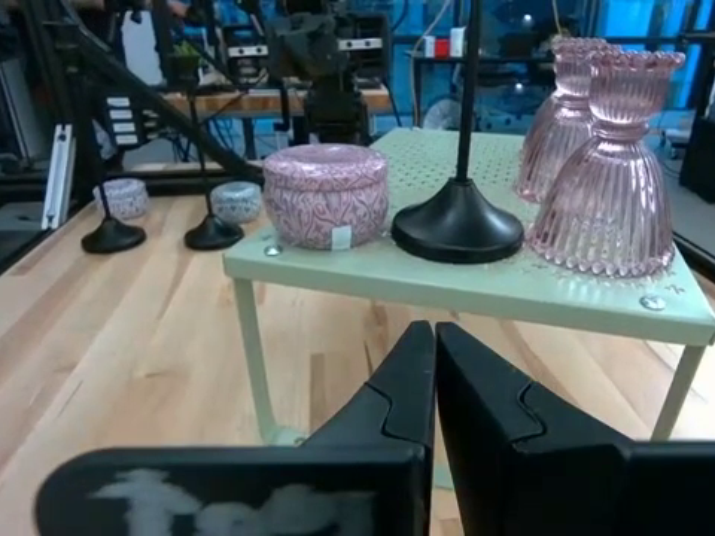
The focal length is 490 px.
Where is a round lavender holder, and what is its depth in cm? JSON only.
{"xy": [325, 191], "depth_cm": 21.8}
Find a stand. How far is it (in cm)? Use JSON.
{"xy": [453, 230], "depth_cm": 22.8}
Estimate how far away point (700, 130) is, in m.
3.194
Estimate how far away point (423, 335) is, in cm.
9.8
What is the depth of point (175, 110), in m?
0.661
